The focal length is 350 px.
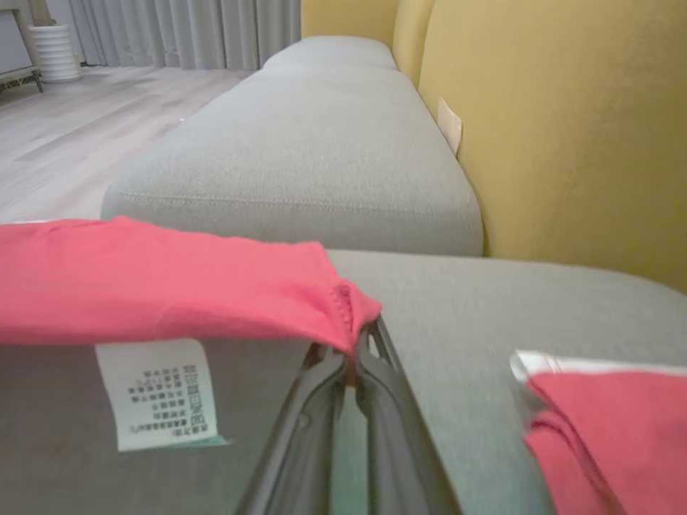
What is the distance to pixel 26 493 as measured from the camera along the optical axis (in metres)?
0.133

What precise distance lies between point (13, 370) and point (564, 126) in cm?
50.6

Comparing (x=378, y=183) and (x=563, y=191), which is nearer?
(x=563, y=191)

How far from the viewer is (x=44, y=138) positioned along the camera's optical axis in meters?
1.663

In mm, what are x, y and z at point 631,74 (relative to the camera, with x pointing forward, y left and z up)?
(321, -263, 168)

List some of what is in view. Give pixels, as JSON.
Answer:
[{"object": "care label", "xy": [161, 394]}, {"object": "red hem", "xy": [103, 279]}]

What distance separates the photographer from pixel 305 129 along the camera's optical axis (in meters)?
0.625

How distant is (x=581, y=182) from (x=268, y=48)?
3.539m

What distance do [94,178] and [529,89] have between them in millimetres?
1441

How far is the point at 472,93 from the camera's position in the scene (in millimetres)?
676

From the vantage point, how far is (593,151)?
1.188 ft

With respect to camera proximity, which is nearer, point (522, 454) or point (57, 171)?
point (522, 454)

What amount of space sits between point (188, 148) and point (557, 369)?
56.2 cm

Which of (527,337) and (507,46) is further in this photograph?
(507,46)

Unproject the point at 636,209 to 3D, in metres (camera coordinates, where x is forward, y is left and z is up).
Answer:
(0.374, -0.318, 0.052)

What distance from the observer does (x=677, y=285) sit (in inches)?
16.73

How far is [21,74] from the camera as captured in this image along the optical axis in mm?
2274

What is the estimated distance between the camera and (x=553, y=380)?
0.159 meters
